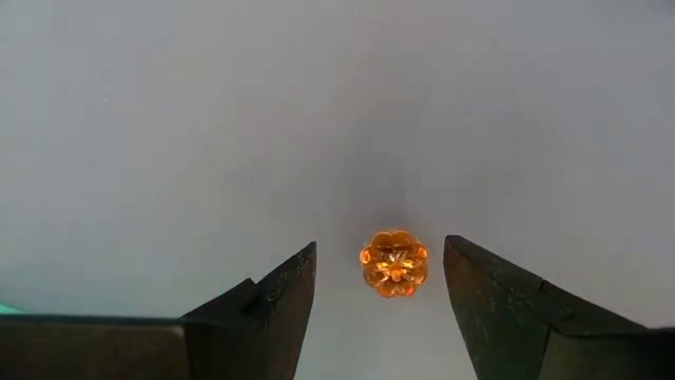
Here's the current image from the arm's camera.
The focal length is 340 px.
What width must the gripper clear to close on the orange pumpkin trinket seen at 393,263? Roughly is fine. Say it as you would aloud. Two centimetres.
Find the depth of the orange pumpkin trinket seen at 393,263. Roughly is fine. Say it as you would aloud. Twelve centimetres.
